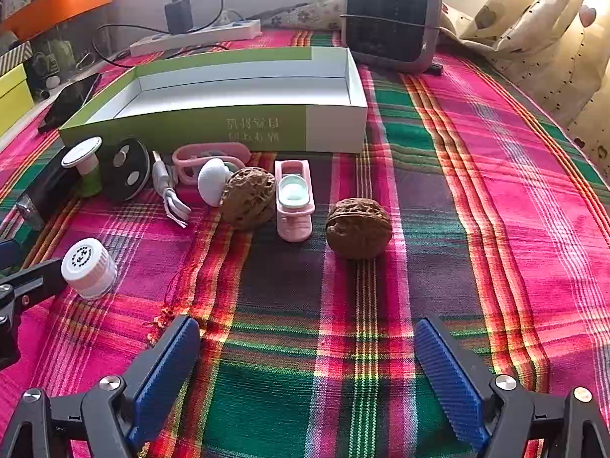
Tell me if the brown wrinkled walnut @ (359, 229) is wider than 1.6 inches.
nope
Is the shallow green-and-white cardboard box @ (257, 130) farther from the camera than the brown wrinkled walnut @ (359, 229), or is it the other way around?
shallow green-and-white cardboard box
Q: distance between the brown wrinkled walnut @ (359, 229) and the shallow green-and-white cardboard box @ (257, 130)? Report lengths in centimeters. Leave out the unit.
10.1
